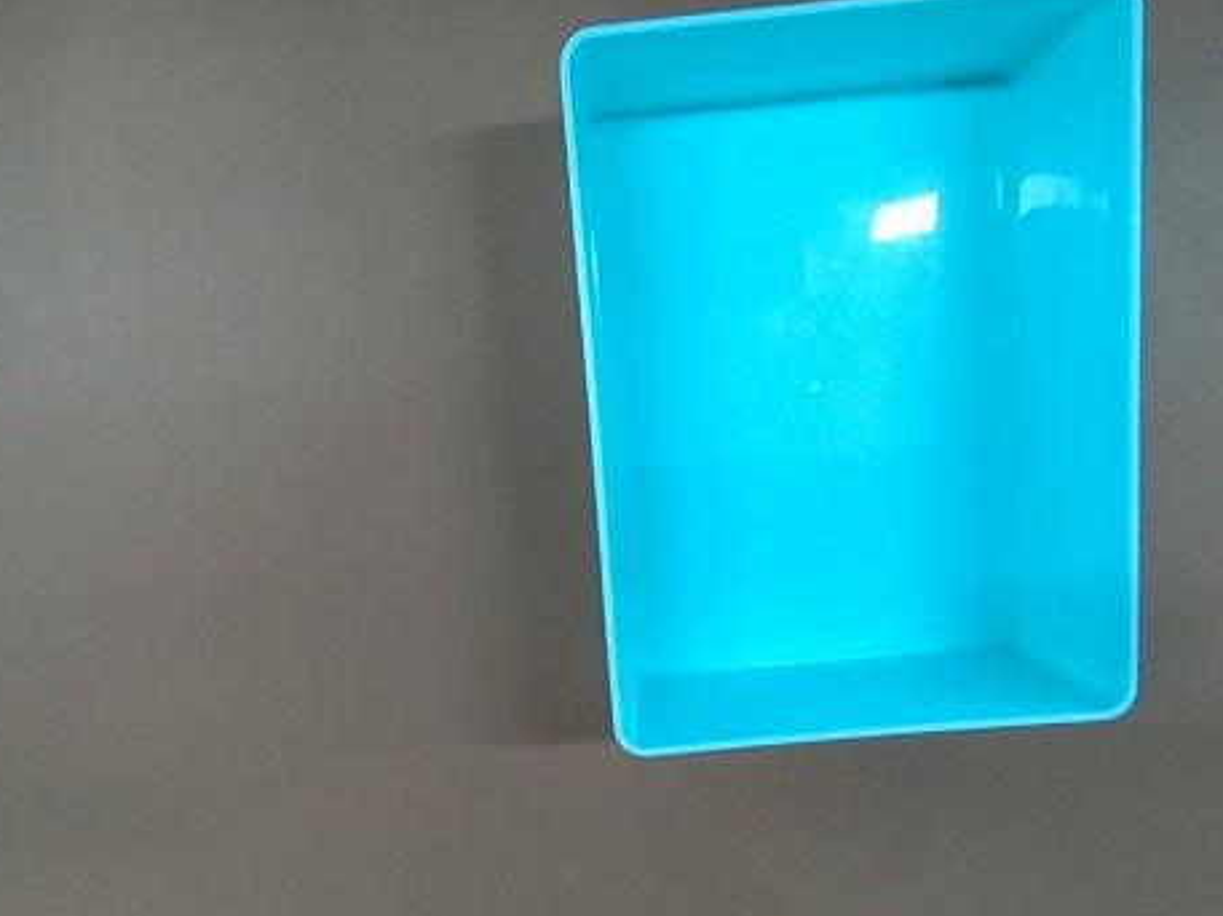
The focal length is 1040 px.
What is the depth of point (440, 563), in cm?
57.4
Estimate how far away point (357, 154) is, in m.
0.538
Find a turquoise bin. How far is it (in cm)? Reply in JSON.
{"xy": [857, 212], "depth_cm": 53.4}
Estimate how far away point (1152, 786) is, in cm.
58.2
